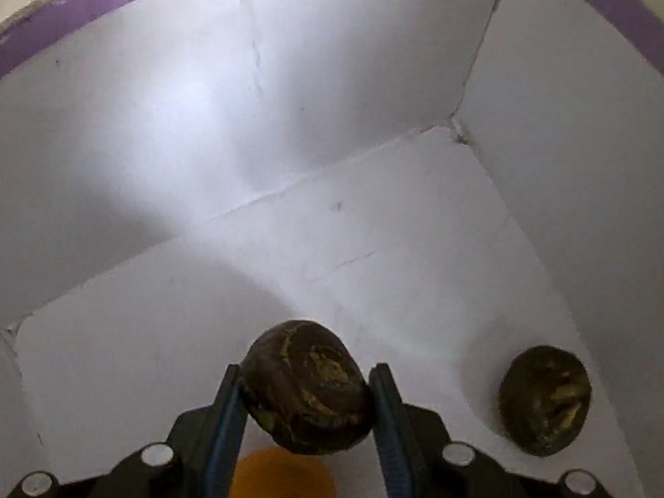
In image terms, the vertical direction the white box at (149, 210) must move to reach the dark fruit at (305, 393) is down.
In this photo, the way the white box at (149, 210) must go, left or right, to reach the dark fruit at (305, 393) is right.
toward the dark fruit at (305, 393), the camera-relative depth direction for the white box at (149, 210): closer
